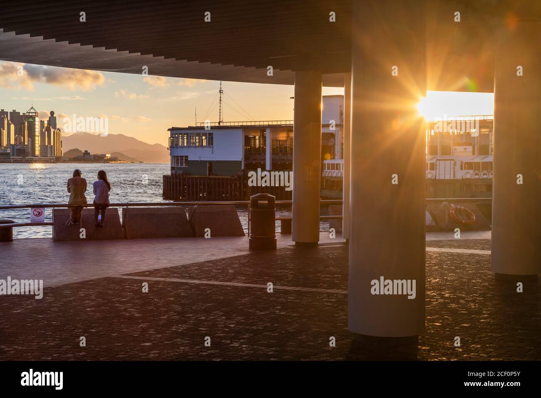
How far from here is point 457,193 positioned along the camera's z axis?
6919 cm

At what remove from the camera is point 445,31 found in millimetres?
10625

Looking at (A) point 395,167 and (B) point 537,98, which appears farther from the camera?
(B) point 537,98

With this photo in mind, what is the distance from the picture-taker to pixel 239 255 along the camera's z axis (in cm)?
1320

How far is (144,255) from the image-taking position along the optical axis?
43.0 feet

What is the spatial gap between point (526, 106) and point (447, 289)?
3.46 meters

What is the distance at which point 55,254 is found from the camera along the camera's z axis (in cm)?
1304

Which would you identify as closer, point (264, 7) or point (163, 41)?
point (264, 7)

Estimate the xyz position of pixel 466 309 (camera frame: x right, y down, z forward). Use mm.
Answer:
(2657, 1490, 7766)

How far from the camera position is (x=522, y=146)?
988 cm

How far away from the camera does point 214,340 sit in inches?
241

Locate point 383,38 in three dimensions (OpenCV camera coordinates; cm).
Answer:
(117, -167, 596)

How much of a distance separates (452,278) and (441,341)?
4.31 m

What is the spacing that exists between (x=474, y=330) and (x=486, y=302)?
1.82 meters

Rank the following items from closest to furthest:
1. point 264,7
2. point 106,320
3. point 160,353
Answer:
point 160,353 → point 106,320 → point 264,7

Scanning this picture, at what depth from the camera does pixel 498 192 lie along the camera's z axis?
10.1m

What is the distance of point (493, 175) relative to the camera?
10.2 m

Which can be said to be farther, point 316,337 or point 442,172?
point 442,172

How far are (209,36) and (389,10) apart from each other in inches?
234

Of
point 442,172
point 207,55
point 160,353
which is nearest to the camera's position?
point 160,353

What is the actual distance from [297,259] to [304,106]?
14.0 feet

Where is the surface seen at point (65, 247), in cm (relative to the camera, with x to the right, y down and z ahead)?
(-513, 121, 1438)
